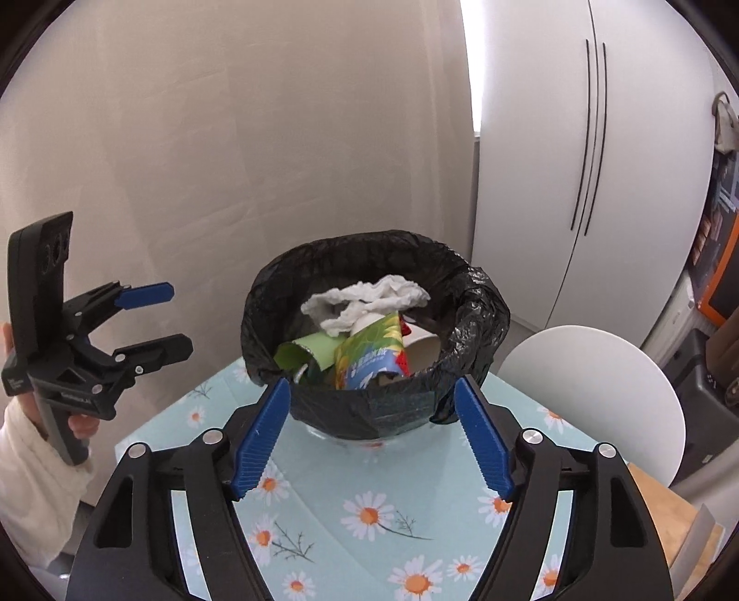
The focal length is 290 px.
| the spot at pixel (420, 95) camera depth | 0.68 m. |
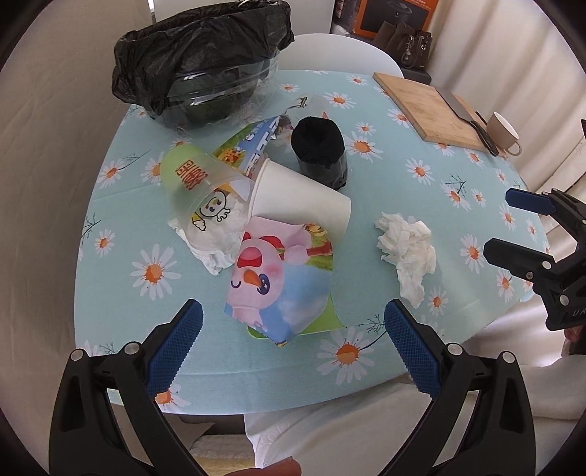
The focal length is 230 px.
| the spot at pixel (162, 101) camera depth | 0.21 m. |
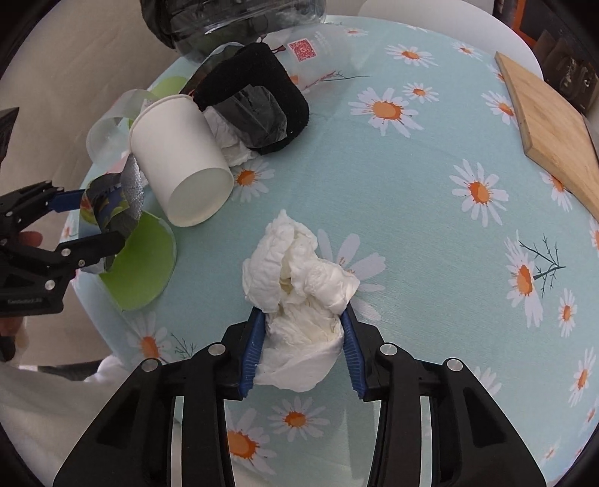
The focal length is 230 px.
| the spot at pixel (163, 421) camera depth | 0.05 m. |
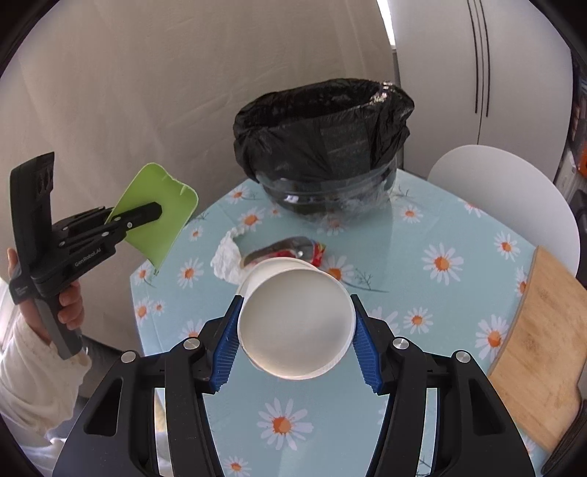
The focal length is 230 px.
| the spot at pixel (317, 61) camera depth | 0.63 m. |
